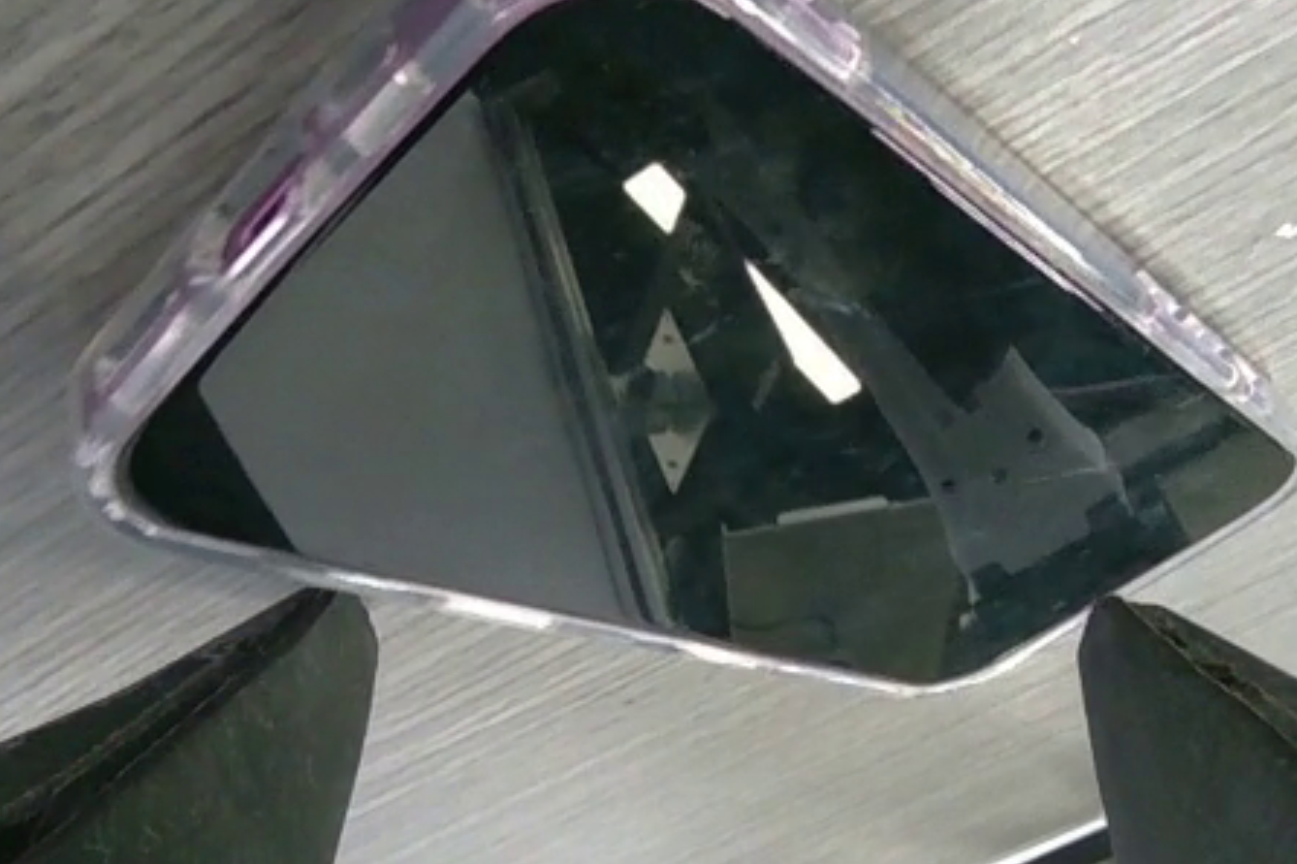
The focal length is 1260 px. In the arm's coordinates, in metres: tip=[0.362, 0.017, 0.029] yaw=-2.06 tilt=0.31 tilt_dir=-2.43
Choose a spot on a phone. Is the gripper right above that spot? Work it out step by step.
Phone: at (635, 347)
Where the gripper would land: (719, 571)
Error right in the picture: about -0.007 m
Error up in the picture: about 0.046 m
Picture right, in the arm's axes = (cos(yaw), sin(yaw)) = (cos(-2.06), sin(-2.06)) = (-0.470, -0.883)
Picture up, in the arm's axes = (-sin(yaw), cos(yaw)) = (0.883, -0.470)
Move = error right * picture right + error up * picture up = -0.007 * (-0.470, -0.883) + 0.046 * (0.883, -0.470) = (0.044, -0.015) m
Goal = tip + move = (0.362, 0.017) + (0.044, -0.015) = (0.406, 0.002) m
Distance to move = sqrt(0.044^2 + (-0.015)^2) = 0.046 m
Lined up (within 0.02 m)? 0.046 >= 0.02, so no
